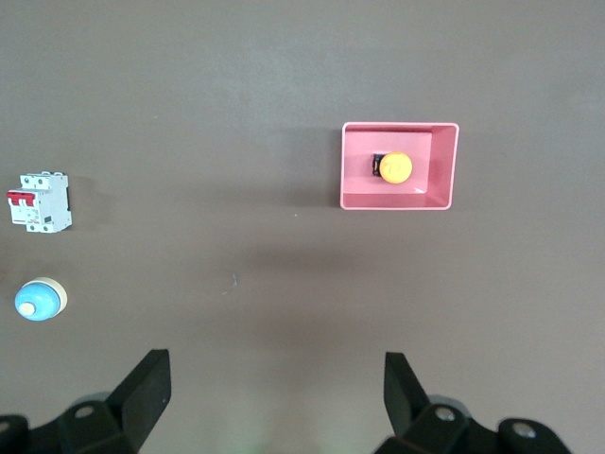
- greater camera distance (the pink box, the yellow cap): the pink box
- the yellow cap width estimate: 3.8 centimetres
